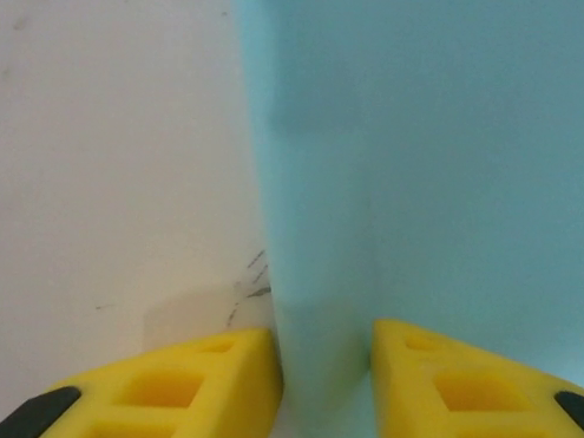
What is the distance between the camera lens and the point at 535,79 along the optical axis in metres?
0.087

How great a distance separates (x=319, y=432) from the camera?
96mm

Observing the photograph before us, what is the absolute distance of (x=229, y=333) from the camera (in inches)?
3.28

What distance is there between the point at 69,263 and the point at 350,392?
59 millimetres

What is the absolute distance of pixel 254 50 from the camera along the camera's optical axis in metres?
0.077

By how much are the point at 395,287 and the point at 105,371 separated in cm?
5.3

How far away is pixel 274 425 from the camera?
9.4 centimetres

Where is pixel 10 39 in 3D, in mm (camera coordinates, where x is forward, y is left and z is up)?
(72, 44, 28)

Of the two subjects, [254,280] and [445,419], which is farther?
[254,280]

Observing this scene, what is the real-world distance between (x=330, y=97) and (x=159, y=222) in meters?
0.037

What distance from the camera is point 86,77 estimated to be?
7.5 centimetres

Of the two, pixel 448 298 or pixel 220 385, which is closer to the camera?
pixel 220 385

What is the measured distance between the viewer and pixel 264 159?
8.2cm

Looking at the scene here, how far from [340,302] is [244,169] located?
32mm

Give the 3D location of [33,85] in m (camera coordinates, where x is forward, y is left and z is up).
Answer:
(0.074, 0.041, 0.021)

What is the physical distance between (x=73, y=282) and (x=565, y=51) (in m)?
0.102

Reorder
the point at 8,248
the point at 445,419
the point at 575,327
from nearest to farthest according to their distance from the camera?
the point at 445,419, the point at 8,248, the point at 575,327

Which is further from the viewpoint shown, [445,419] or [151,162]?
[151,162]

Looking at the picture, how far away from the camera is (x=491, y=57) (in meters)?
0.084

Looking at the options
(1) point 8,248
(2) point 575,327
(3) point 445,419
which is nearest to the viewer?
(3) point 445,419

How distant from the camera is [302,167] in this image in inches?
3.27

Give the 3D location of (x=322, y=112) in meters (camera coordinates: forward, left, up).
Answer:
(0.081, -0.006, 0.019)
